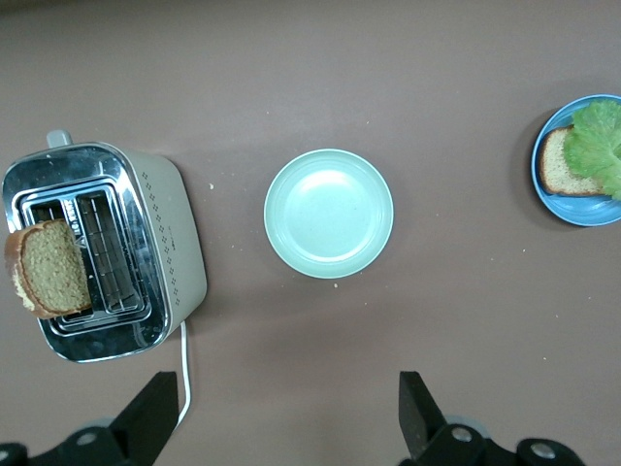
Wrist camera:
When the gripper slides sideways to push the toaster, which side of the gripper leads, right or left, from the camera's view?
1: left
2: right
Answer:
1
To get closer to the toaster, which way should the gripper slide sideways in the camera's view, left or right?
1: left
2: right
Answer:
1
